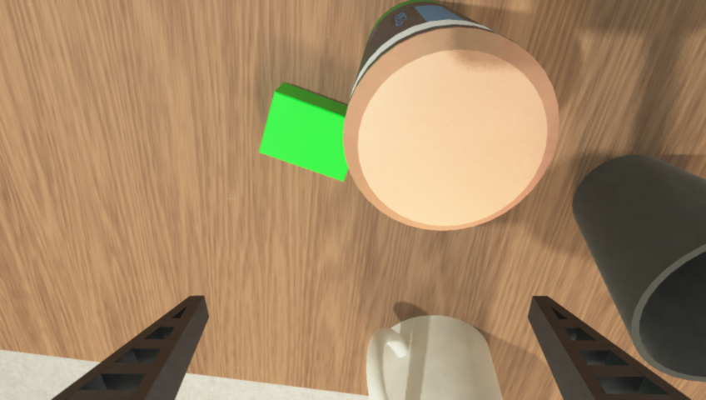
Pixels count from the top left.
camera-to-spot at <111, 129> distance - 10 inches
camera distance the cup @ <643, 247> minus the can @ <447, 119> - 3 inches
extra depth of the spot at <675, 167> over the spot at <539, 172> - 4 inches
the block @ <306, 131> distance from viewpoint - 9 inches
